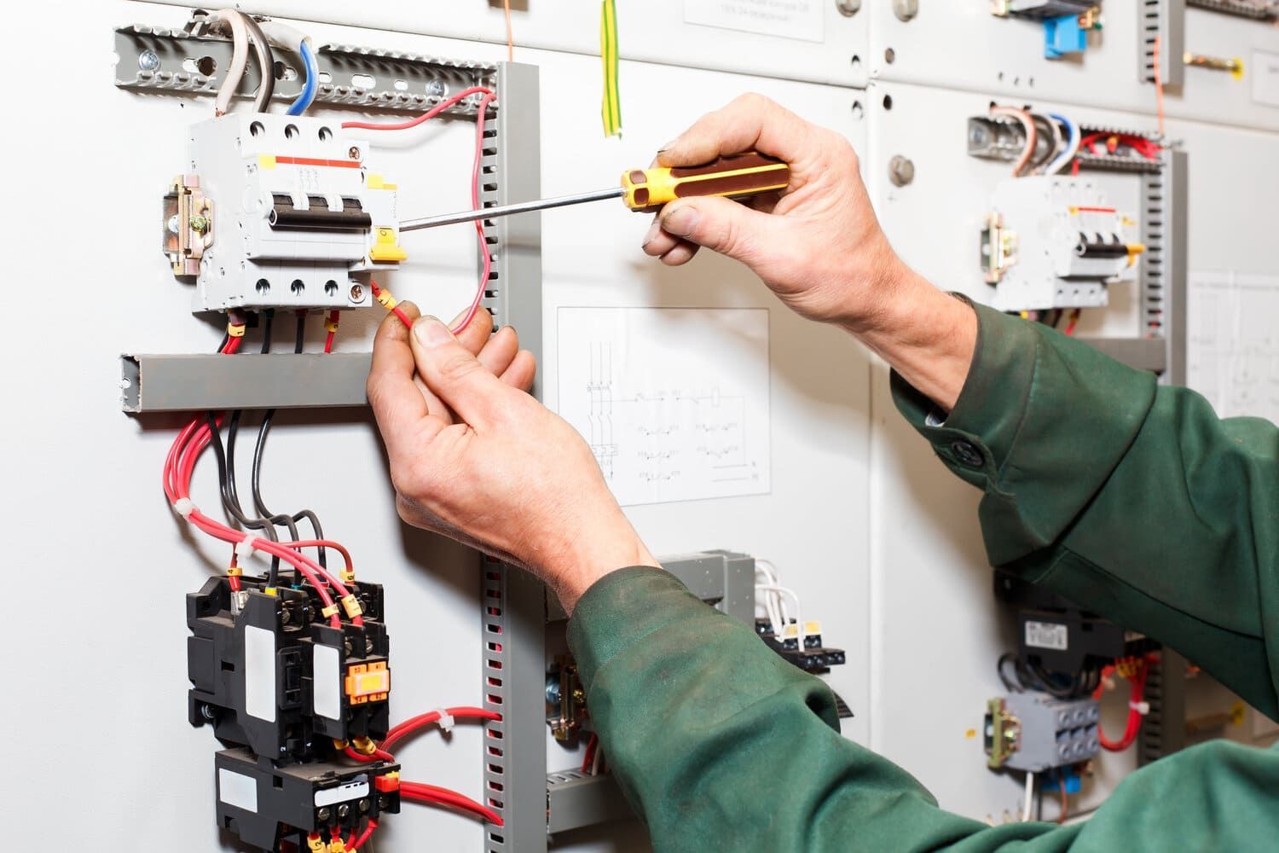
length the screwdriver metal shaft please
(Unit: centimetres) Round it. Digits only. 10
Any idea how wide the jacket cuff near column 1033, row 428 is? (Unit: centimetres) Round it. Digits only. 12
